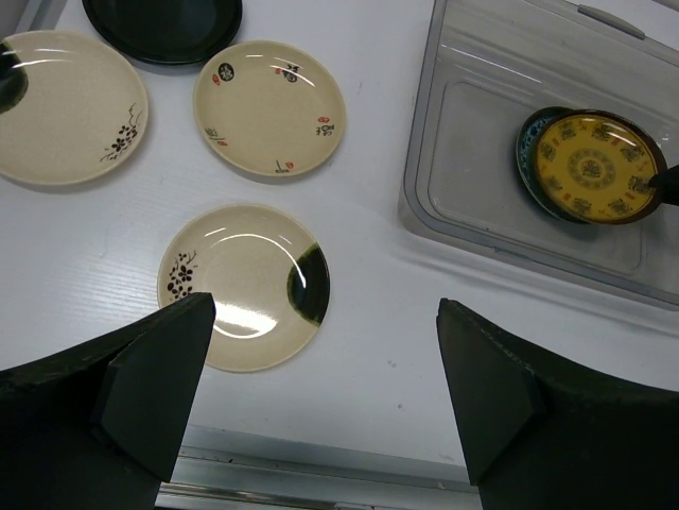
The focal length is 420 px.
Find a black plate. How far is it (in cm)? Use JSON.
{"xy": [159, 17], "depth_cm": 41.9}
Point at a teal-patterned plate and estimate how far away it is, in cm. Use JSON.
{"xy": [527, 159], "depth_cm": 47.6}
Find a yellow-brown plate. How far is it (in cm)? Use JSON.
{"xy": [589, 165], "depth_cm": 48.8}
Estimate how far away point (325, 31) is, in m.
0.47
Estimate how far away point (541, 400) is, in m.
0.07
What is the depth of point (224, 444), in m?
0.36
